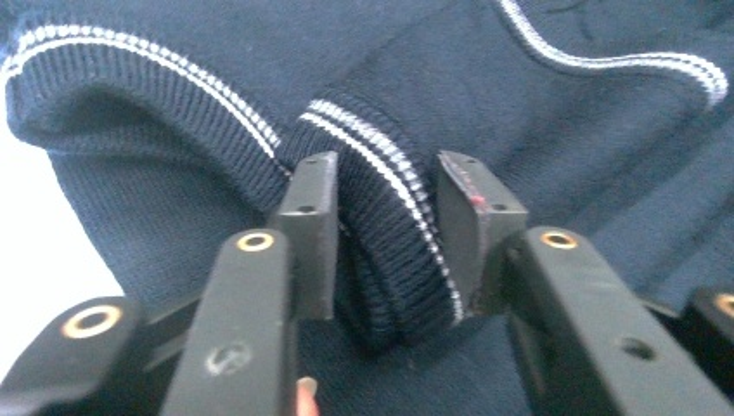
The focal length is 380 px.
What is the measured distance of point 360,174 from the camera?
0.369 feet

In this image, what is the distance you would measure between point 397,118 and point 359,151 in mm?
19

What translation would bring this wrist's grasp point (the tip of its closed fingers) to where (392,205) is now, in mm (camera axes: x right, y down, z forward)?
(2, 4, 1)

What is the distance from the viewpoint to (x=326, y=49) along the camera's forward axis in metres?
0.143

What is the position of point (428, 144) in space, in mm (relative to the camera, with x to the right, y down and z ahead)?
(20, -21, 123)

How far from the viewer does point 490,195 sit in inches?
3.49

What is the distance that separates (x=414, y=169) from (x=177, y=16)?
3.67 inches

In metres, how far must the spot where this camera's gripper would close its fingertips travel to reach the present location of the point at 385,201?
0.003

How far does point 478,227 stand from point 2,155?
0.152 m

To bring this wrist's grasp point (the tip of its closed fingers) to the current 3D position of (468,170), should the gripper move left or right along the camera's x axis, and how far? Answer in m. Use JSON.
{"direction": "right", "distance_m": 0.023}

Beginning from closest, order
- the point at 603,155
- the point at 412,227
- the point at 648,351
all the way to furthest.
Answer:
the point at 648,351
the point at 412,227
the point at 603,155

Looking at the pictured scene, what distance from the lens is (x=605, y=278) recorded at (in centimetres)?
6.5

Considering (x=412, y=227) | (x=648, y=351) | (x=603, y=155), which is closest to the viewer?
(x=648, y=351)

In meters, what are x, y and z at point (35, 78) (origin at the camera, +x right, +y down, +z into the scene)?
(-0.097, -0.038, 0.109)

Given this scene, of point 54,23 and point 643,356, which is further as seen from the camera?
point 54,23

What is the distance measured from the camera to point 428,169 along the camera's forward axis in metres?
0.117

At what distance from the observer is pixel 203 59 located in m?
0.117

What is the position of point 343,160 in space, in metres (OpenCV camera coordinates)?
(-0.007, -0.015, 0.115)

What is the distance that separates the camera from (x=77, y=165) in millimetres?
120

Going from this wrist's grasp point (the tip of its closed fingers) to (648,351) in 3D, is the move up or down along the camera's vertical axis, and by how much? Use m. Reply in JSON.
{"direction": "down", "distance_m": 0.025}

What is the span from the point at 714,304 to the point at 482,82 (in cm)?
11.5

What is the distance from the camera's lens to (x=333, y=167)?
0.344 ft

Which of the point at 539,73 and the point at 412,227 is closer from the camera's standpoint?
the point at 412,227

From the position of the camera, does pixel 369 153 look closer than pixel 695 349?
No

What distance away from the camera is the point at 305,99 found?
12.8 centimetres

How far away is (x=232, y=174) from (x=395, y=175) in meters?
0.051
